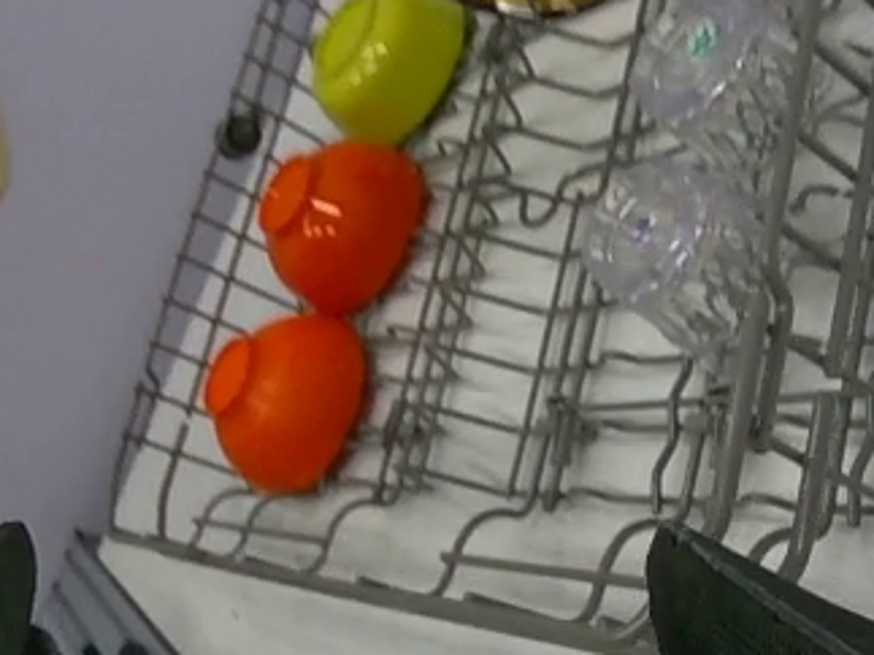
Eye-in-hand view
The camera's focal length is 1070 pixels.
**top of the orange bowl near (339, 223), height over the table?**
2.8 inches

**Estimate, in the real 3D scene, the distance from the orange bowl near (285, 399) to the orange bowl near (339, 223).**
4.1 inches

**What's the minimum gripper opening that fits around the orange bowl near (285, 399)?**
3.6 inches

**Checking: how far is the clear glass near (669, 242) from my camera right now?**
13.1 inches

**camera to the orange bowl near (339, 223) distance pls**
23.4 inches

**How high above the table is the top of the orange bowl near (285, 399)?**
2.7 inches

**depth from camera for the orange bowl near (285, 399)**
22.7 inches

